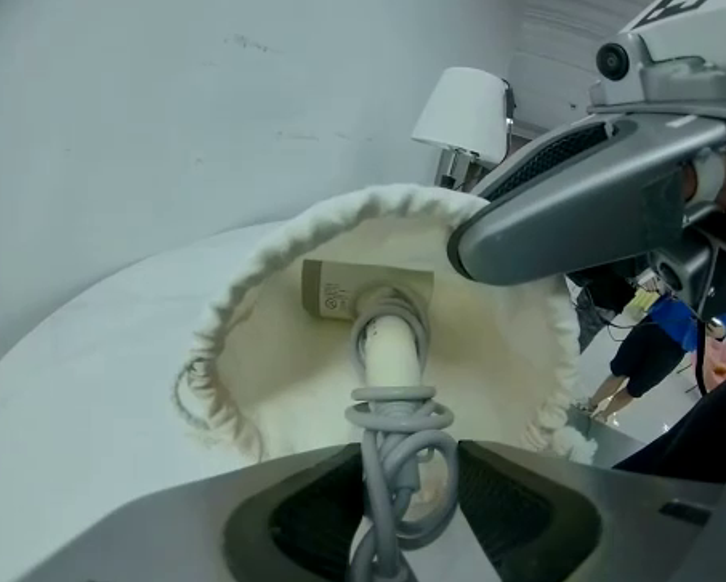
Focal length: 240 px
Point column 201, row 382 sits 11.5 cm from the camera.
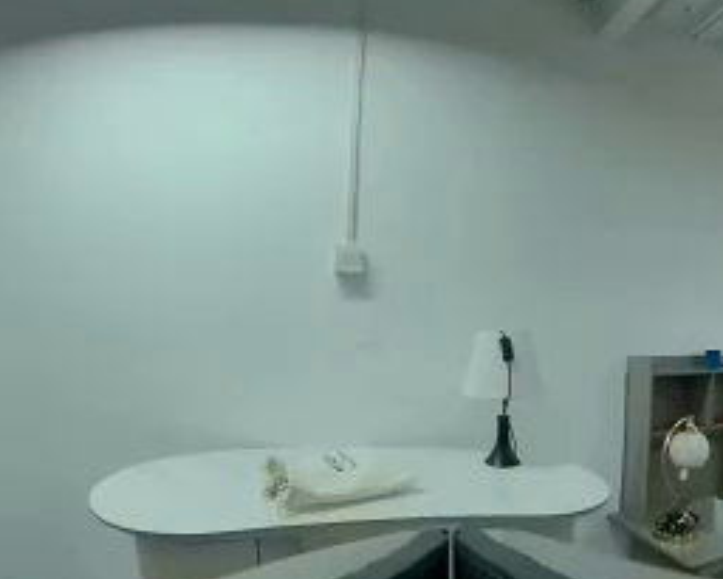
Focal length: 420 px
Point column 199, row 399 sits 127.6 cm from the camera.
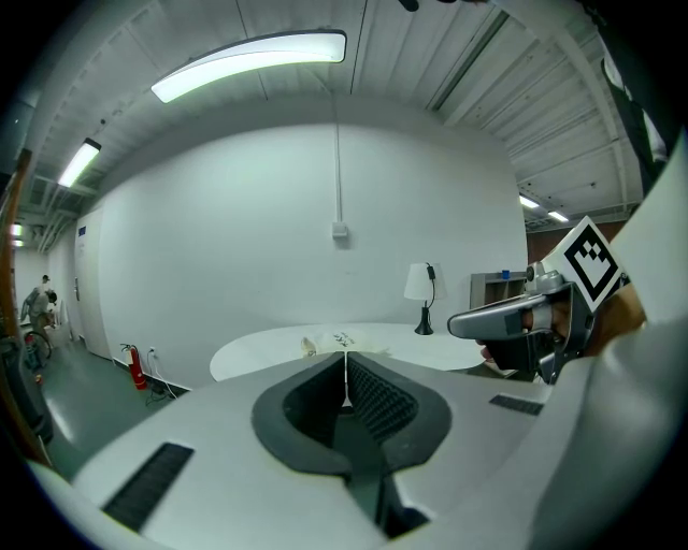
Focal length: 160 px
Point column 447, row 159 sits 102.8 cm from the camera.
